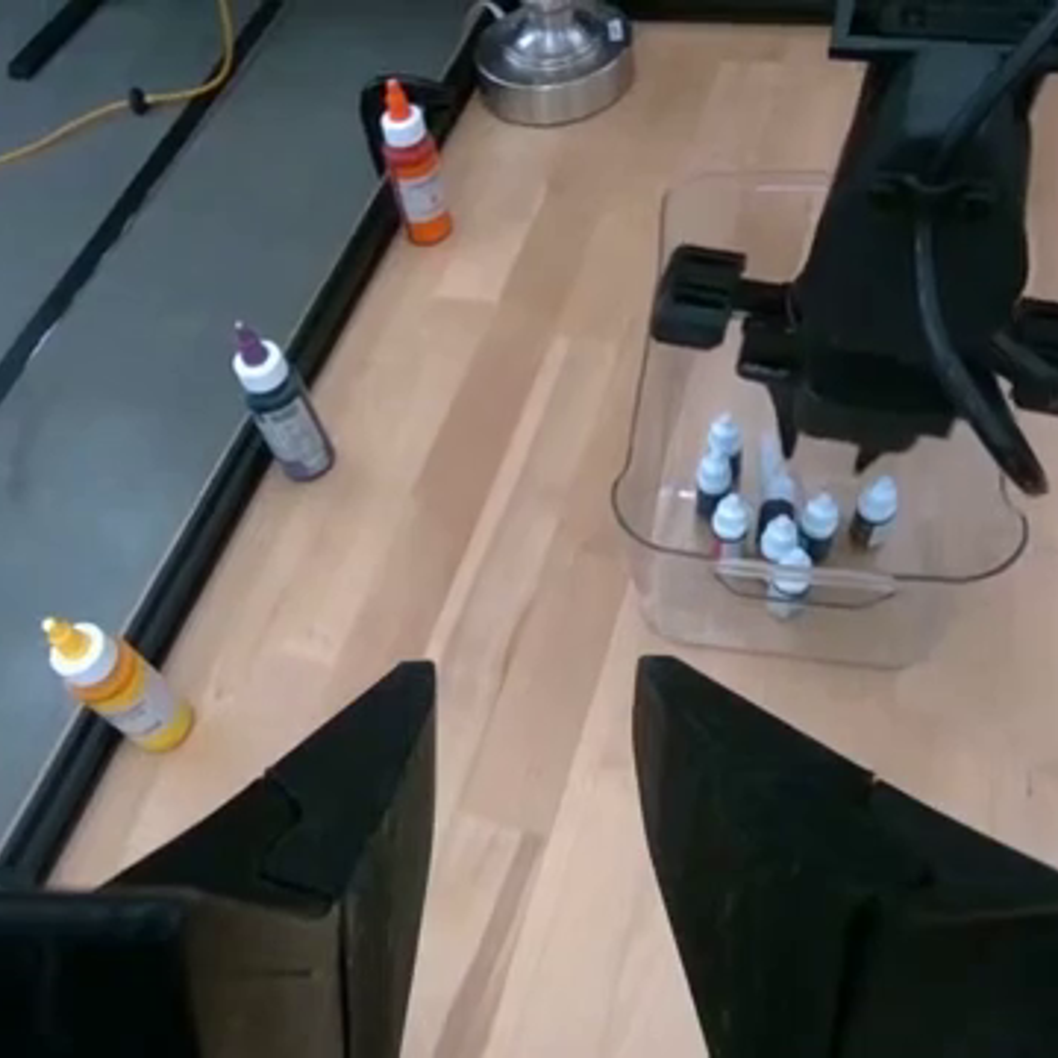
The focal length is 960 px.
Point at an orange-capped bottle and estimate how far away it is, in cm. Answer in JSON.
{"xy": [412, 166], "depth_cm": 64.5}
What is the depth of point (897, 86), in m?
0.313
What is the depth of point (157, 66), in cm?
273.6
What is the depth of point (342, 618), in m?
0.539
